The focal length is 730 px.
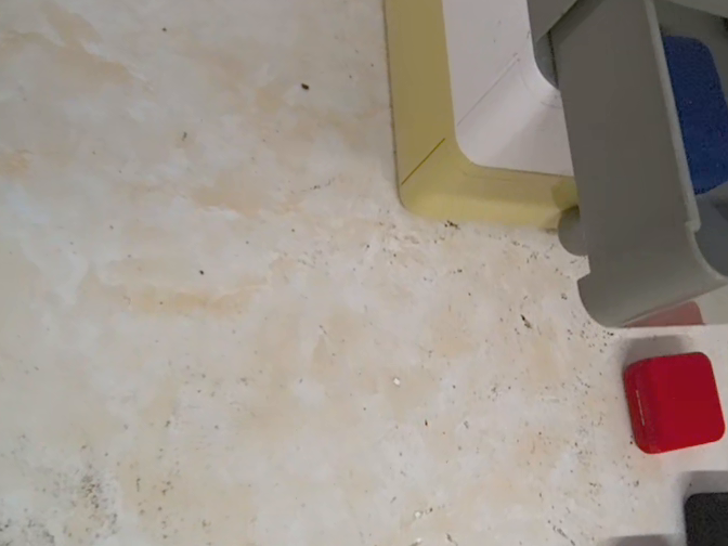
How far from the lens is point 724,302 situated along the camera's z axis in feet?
0.733

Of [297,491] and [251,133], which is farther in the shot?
[251,133]

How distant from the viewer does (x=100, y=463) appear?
1.079 feet

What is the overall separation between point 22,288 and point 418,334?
0.617ft

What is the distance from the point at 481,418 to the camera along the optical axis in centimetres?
39.6

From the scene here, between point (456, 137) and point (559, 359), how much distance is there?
0.154m

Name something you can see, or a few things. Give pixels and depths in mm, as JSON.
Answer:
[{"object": "grey drawer", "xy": [629, 155], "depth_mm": 231}]

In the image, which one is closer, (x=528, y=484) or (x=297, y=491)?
(x=297, y=491)

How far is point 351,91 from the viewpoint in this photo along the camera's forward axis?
418mm

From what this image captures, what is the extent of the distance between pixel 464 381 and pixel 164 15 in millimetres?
240

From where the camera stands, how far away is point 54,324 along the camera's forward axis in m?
0.336

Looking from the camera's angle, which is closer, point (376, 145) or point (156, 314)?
point (156, 314)

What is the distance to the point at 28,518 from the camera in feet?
1.035

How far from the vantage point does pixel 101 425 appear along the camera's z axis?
0.332m

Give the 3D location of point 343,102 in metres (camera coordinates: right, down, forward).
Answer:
(-0.008, -0.090, 0.414)

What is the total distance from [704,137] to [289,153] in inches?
8.45

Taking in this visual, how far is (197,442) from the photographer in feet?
1.130

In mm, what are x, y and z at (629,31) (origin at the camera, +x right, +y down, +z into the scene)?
(90, -75, 232)
